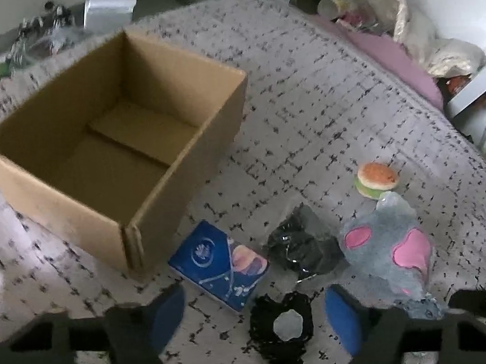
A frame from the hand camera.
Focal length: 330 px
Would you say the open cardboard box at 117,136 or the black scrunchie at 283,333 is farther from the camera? the open cardboard box
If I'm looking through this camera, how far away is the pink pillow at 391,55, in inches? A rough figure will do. around 24 in
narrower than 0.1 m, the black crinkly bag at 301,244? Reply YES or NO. YES
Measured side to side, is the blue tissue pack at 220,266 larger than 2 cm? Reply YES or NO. YES
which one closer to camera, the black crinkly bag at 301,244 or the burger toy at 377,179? the black crinkly bag
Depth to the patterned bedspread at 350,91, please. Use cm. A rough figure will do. around 48 cm
